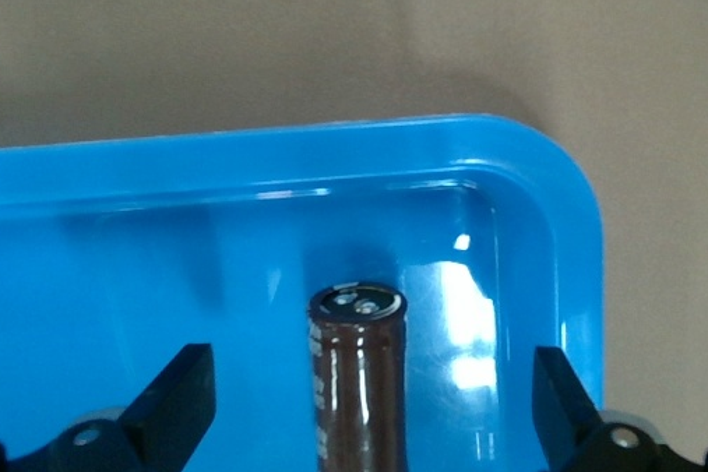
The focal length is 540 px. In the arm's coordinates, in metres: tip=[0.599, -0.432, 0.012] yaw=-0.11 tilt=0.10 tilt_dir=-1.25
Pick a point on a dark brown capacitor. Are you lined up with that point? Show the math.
Dark brown capacitor: at (358, 328)
Going straight down, the gripper lands at: (373, 375)
Error right in the picture ≈ -0.003 m
Error up in the picture ≈ 0.021 m
Picture right, in the arm's axes = (cos(yaw), sin(yaw)) = (cos(-0.11), sin(-0.11)) = (0.994, -0.110)
Picture up, in the arm's axes = (-sin(yaw), cos(yaw)) = (0.110, 0.994)
Move = error right × picture right + error up × picture up = -0.003 × (0.994, -0.110) + 0.021 × (0.110, 0.994) = (-0.001, 0.021) m
Target = tip + move = (0.599, -0.432) + (-0.001, 0.021) = (0.598, -0.411) m
Distance to move = √((-0.001)² + 0.021²) = 0.021 m
Lined up (within 0.02 m)? 0.021 ≥ 0.02, so no
